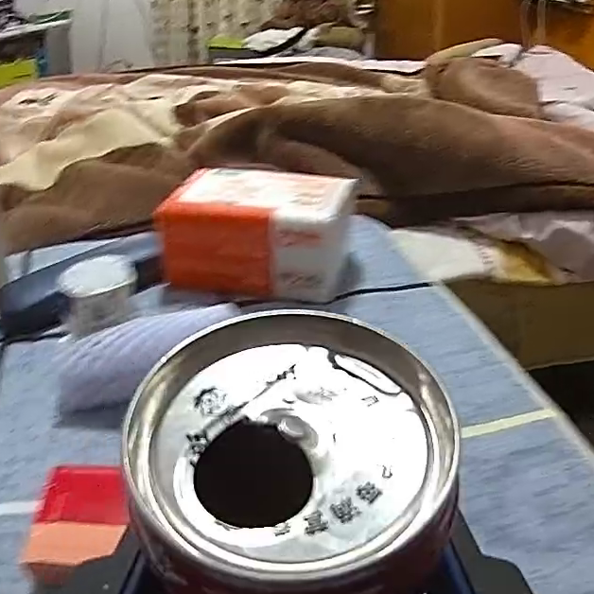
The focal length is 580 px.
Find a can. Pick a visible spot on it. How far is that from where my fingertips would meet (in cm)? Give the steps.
Where the fingertips would meet: at (294, 512), depth: about 13.1 cm
Can: at (288, 444), depth: about 8.0 cm
Forward = object depth - fingertip depth = 8.0 - 13.1 = -5.1 cm
Right of the fingertips: about -0.1 cm
Down from the fingertips: about -2.3 cm
Total distance = sqrt(forward^2 + right^2 + down^2) = sqrt((-5.1)^2 + (-0.1)^2 + (-2.3)^2) = 5.6 cm
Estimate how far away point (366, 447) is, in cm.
7.8
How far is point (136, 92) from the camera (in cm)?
136.5
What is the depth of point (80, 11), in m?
2.211
